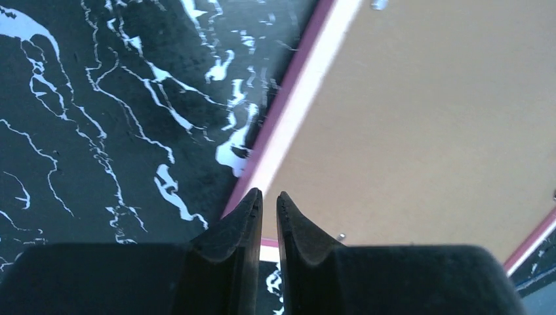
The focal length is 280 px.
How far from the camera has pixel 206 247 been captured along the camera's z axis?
7.5cm

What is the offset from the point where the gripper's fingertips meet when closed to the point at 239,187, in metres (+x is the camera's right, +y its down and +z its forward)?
(-0.023, 0.003, 0.068)

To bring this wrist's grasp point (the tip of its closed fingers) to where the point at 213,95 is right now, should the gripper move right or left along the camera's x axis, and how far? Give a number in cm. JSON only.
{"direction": "left", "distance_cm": 3.6}

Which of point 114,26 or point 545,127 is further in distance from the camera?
point 545,127

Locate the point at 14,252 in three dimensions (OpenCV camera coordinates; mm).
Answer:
(-174, 62, 189)

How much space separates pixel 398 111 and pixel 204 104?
148 millimetres

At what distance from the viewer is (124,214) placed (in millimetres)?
200

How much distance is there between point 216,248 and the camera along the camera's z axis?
0.074 metres

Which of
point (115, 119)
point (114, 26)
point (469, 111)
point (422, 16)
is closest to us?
point (114, 26)

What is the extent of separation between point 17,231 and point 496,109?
1.268ft

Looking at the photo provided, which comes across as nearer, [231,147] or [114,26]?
[114,26]

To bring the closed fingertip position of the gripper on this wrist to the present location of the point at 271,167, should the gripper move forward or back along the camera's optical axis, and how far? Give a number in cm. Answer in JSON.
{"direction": "forward", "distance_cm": 4.9}

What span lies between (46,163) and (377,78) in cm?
22.2

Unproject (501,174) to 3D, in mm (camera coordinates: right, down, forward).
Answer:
(248, 16, 302)

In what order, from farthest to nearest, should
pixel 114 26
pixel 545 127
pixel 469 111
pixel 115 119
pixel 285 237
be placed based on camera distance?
1. pixel 545 127
2. pixel 469 111
3. pixel 115 119
4. pixel 114 26
5. pixel 285 237

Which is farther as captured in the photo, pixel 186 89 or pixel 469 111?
pixel 469 111

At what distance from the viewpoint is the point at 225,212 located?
226 millimetres

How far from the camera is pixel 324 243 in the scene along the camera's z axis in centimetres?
8.0

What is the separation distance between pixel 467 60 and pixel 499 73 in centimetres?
4.2

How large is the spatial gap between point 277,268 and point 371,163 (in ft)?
0.441

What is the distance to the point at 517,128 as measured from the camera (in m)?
0.275

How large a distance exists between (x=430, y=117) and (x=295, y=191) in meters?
0.128

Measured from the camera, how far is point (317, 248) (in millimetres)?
74

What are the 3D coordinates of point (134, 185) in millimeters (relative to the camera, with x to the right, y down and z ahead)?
(-95, 17, 192)

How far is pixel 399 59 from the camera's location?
20.0 cm

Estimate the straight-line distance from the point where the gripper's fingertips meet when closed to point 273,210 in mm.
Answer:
80

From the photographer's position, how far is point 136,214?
0.203 m
